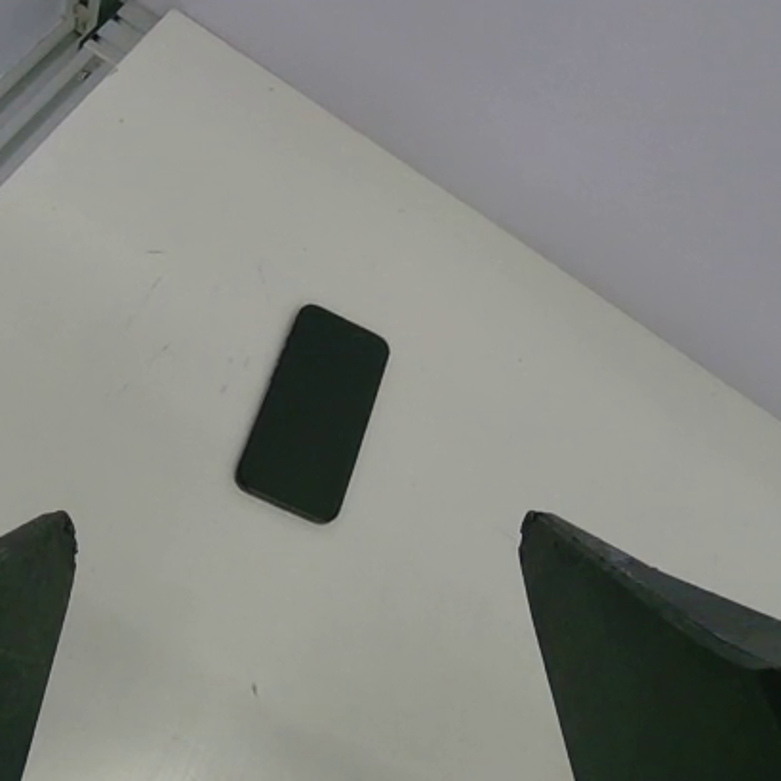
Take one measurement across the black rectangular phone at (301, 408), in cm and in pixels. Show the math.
Actual size: about 7.2 cm
Opposite edges: (264, 394), (364, 432)
Size in the image = sqrt((364 - 264)^2 + (432 - 394)^2) = 107 px
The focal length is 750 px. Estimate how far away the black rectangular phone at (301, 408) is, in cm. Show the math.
Distance = focal length * actual size / size in the image = 750 * 7.2 / 107 = 50.5 cm
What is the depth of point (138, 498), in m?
0.44
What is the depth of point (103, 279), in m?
0.48
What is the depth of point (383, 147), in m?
0.61
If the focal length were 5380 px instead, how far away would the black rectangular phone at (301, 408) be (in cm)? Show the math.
Distance = focal length * actual size / size in the image = 5380 * 7.2 / 107 = 362.0 cm
